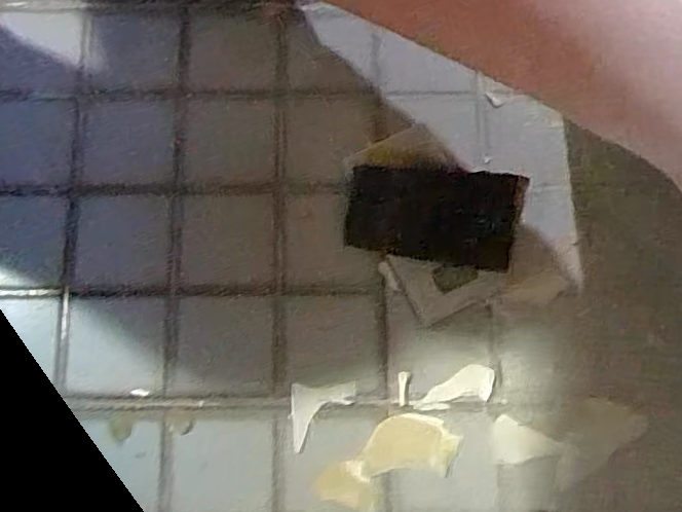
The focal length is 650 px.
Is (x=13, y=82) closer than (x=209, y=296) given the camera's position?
No

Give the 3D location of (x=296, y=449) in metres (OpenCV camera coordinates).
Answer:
(-0.030, 0.129, 0.433)

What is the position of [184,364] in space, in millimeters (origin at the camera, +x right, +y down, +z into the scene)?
(-107, 74, 445)

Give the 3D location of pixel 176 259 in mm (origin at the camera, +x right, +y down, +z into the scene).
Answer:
(-115, 3, 455)

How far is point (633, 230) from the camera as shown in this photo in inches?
18.57

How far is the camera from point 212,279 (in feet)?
1.489

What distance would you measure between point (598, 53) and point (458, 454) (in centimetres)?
30.7

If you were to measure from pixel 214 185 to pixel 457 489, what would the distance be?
26.7 centimetres

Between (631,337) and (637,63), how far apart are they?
306 mm

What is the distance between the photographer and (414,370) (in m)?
0.445

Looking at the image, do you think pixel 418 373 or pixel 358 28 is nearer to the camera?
pixel 418 373

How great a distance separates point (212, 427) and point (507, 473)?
0.654ft

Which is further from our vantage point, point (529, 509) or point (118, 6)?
point (118, 6)

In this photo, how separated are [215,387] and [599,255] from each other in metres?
0.286

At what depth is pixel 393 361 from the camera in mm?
446

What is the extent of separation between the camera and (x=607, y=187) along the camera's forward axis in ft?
1.563

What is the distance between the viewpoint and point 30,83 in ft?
1.747

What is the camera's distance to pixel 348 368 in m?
0.444

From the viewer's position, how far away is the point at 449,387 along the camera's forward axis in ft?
1.459

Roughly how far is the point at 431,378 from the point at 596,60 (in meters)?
0.286

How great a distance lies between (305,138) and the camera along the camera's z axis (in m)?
0.479
